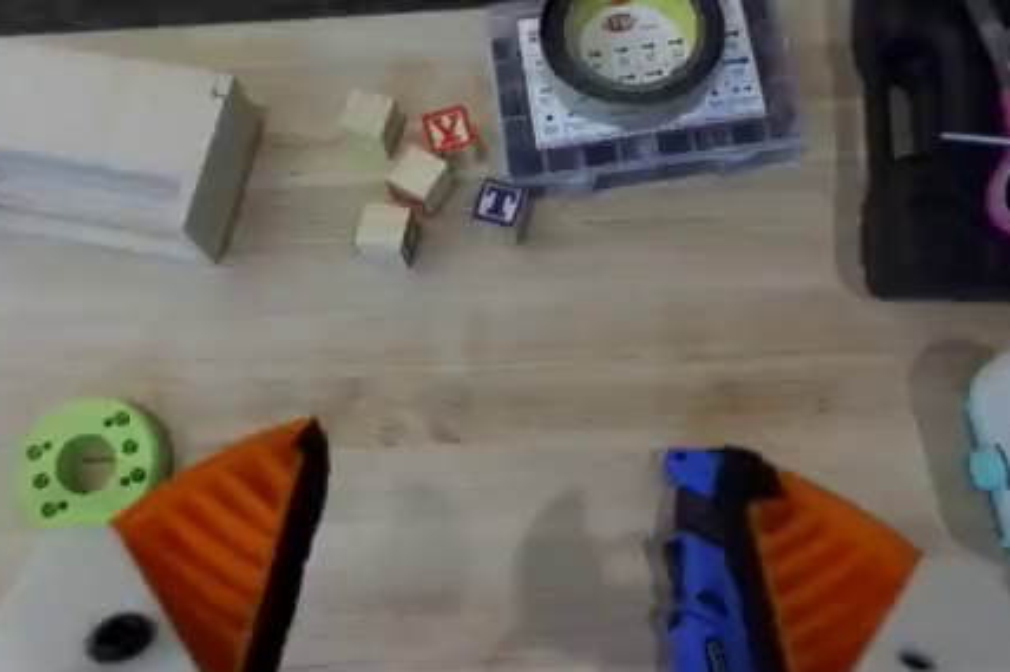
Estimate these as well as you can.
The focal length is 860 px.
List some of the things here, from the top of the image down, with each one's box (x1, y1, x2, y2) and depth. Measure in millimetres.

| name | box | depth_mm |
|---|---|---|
| plastic organizer case | [491, 0, 805, 191] | 545 |
| wooden letter block | [340, 90, 406, 160] | 561 |
| wooden letter block | [422, 106, 481, 165] | 557 |
| wooden letter block | [387, 146, 455, 215] | 549 |
| wooden letter block | [472, 179, 531, 243] | 543 |
| wooden letter block | [354, 203, 420, 266] | 542 |
| green round disc | [14, 398, 170, 526] | 547 |

